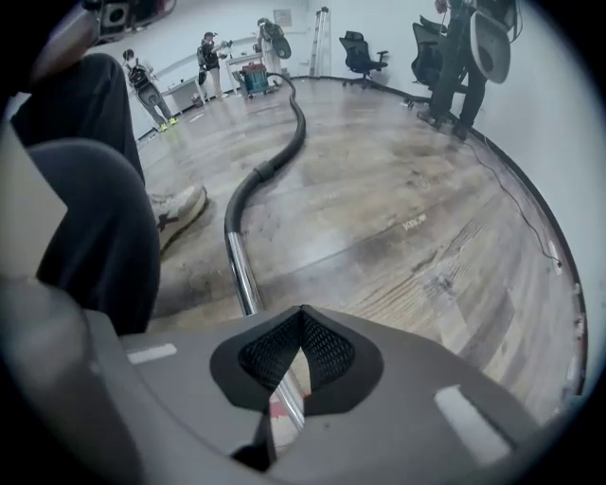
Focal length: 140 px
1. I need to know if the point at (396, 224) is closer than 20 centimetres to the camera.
No
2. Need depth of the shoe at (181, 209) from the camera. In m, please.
~0.306 metres
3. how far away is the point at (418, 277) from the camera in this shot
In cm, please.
~23.8 centimetres
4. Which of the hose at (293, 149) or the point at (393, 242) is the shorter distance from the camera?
The point at (393, 242)
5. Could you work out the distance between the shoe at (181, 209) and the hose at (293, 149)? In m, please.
~0.404 metres
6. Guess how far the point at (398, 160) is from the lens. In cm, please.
~43.4 centimetres
